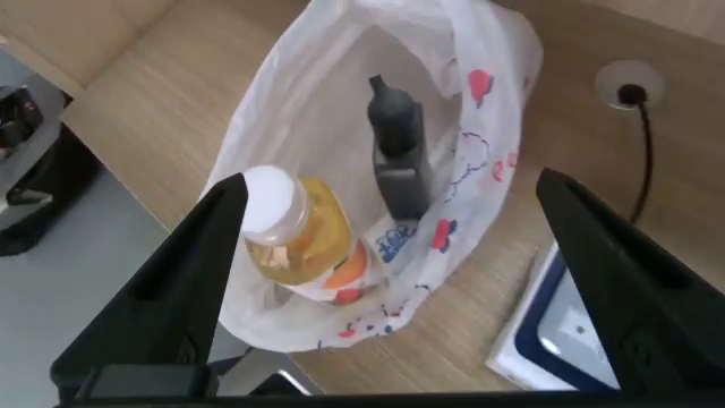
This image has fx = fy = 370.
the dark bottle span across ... 4.1 cm.
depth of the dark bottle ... 28.0 cm.
